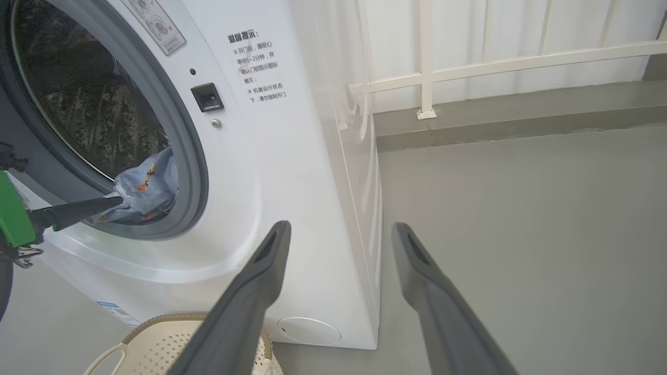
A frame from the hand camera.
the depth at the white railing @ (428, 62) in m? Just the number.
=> 0.879
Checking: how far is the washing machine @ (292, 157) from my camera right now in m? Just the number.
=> 0.216
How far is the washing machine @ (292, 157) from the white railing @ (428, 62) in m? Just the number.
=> 0.857
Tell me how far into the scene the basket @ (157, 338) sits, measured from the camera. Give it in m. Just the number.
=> 0.435
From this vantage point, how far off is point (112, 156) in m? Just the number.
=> 0.481
